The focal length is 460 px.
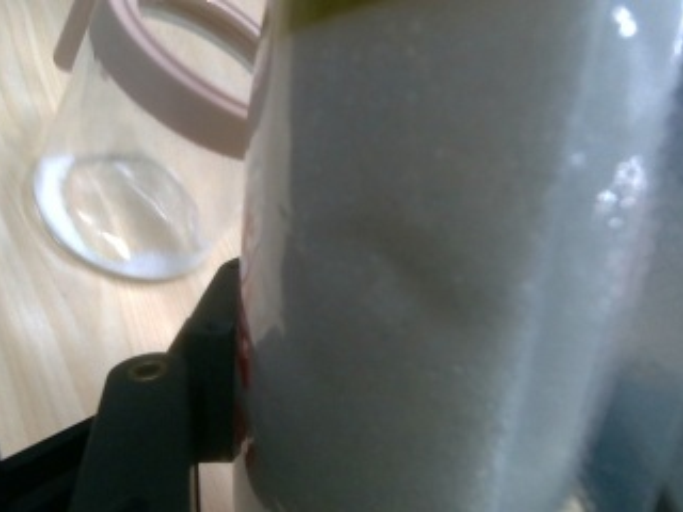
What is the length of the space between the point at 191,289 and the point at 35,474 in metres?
0.143

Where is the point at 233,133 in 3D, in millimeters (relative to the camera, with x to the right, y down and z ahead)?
(-33, -37, 140)

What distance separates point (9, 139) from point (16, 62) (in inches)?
2.16

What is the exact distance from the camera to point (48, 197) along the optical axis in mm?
181

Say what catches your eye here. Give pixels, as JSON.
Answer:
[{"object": "bag", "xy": [447, 265]}]

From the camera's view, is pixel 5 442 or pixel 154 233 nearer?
pixel 5 442

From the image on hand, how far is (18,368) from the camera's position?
0.141 meters

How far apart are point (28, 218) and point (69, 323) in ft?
0.154

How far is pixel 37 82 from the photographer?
216 millimetres

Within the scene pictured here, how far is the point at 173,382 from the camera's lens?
0.068 metres

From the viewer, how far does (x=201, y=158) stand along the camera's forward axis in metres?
0.148

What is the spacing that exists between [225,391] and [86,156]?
0.134 meters

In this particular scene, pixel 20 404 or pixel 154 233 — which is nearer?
pixel 20 404

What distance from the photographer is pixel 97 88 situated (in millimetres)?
144

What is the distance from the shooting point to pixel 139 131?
142mm

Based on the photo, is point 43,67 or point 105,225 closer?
point 105,225

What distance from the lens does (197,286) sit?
20.3 centimetres

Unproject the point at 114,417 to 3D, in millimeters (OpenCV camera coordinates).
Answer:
(-30, 21, 60)
